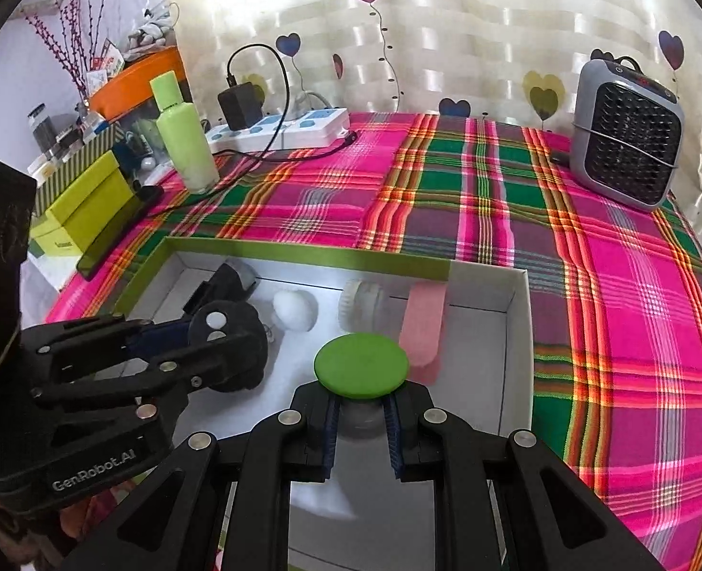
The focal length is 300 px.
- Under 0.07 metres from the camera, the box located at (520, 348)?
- No
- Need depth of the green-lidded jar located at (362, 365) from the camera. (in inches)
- 3.9 inches
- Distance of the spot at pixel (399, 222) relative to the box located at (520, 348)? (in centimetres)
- 12.4 centimetres
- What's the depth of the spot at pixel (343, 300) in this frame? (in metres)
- 0.138 metres
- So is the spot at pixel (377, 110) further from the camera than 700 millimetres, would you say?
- No
